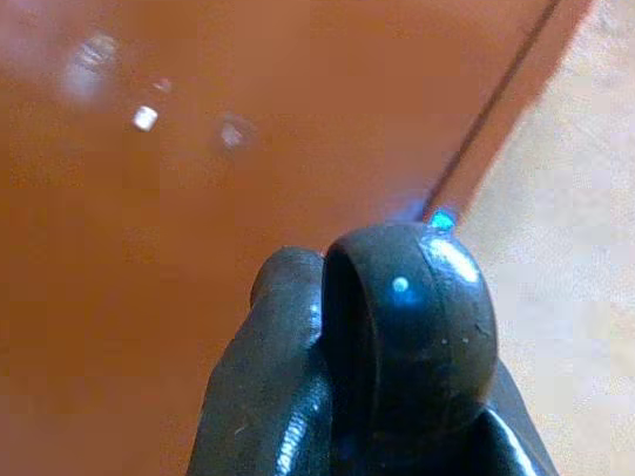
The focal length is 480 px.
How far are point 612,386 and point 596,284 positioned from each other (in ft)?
0.387

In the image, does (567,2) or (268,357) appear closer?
(268,357)

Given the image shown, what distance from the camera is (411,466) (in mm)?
59

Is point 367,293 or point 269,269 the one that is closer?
point 367,293

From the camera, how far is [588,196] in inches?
23.05

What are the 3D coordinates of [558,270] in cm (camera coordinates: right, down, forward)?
(29.3, 3.9, 57.4)

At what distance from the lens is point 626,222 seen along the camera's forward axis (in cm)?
57.5

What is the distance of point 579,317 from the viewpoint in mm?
562

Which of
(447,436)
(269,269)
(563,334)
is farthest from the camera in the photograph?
(563,334)

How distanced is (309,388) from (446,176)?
2.004ft

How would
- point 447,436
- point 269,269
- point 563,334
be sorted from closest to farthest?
point 447,436 → point 269,269 → point 563,334

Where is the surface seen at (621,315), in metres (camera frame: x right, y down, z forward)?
(0.359, 0.092, 0.557)

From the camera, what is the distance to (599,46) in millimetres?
614

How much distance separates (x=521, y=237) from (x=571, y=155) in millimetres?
123

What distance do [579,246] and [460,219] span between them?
14.3cm

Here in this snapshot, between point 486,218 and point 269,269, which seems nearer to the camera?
point 269,269

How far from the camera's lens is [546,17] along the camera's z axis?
2.080 feet

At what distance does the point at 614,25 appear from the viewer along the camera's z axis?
0.615 m

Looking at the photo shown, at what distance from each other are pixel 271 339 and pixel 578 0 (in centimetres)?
74.0

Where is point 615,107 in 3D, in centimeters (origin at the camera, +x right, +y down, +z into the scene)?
(37.8, -16.6, 59.9)

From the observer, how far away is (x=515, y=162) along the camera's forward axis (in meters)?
0.605

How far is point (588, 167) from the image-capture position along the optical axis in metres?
0.591

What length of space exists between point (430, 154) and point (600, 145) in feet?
0.682
